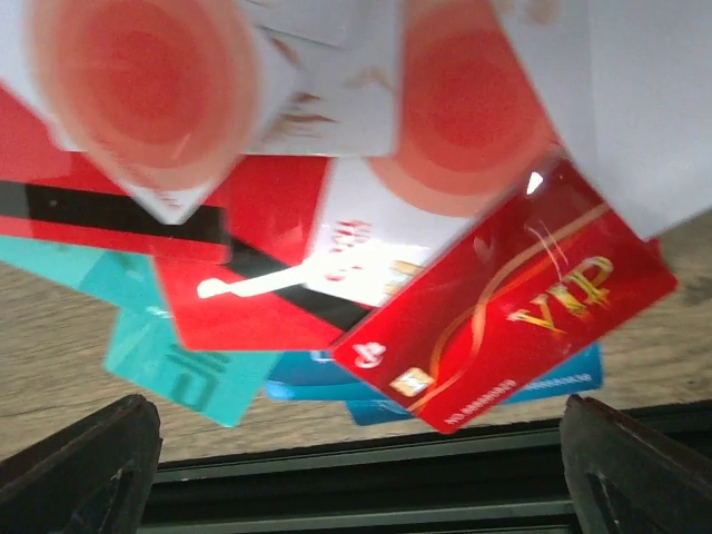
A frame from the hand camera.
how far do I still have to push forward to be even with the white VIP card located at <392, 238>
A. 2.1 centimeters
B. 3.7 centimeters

B

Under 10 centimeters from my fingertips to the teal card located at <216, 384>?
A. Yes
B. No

A

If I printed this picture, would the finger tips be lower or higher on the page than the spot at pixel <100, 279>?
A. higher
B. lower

B

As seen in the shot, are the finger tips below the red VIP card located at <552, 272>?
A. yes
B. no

A

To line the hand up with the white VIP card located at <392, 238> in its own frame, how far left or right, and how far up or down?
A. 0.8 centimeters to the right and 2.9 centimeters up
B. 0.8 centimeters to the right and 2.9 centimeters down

A

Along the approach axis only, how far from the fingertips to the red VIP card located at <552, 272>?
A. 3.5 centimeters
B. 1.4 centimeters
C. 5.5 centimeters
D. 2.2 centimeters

A

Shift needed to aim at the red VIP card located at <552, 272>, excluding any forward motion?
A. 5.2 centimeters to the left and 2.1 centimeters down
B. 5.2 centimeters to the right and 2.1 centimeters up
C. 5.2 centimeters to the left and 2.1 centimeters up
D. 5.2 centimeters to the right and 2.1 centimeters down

B

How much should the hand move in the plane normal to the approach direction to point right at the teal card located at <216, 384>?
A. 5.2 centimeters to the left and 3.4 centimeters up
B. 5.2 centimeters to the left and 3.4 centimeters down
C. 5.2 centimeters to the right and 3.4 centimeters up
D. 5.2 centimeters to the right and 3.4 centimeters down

B

